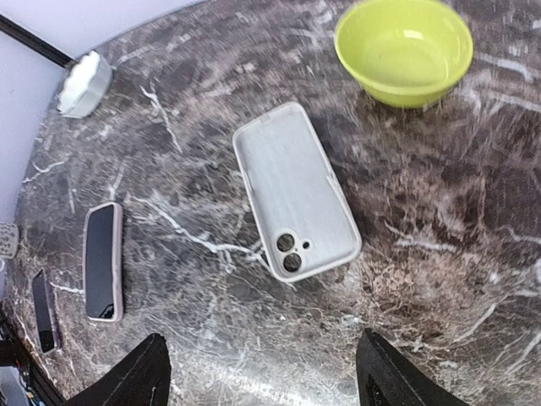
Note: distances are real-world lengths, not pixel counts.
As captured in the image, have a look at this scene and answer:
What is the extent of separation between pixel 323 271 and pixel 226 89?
22.4 cm

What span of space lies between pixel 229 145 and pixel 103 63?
0.344 metres

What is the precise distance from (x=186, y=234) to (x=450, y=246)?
0.242 meters

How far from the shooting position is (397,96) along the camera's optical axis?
0.181 metres

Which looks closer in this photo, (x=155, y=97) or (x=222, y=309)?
(x=222, y=309)

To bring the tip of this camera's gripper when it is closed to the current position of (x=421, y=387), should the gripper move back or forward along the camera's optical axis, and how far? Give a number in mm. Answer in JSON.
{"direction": "back", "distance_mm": 37}

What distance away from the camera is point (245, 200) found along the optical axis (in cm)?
26.8

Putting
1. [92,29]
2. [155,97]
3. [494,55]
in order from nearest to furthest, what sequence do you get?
[494,55] < [155,97] < [92,29]

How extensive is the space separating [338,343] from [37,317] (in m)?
0.512

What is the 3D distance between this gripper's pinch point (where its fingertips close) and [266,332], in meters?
0.148

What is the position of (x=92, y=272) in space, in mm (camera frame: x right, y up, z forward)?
(-222, -90, 327)

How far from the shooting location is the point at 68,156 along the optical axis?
1.503ft

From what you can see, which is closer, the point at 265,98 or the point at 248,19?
the point at 265,98

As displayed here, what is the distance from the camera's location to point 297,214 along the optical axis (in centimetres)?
23.8

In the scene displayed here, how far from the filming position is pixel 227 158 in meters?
0.288

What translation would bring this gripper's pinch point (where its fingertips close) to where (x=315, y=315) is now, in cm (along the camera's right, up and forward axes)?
(4.2, -3.6, 12.3)

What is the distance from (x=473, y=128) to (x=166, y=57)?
0.410 metres

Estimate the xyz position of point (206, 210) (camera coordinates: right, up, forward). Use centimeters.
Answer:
(-5.5, -0.6, 28.4)

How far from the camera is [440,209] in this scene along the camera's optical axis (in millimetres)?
193

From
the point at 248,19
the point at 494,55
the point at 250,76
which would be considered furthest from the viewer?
the point at 248,19

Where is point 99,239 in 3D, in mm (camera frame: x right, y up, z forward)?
(-213, -47, 335)

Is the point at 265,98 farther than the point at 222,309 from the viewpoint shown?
Yes

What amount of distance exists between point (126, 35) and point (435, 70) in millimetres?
563

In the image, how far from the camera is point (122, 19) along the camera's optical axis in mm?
493

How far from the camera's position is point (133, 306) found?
0.300 m

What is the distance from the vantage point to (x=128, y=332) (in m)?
0.295

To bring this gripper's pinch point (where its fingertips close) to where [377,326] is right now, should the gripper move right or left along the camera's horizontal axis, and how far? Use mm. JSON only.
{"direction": "right", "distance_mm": 86}
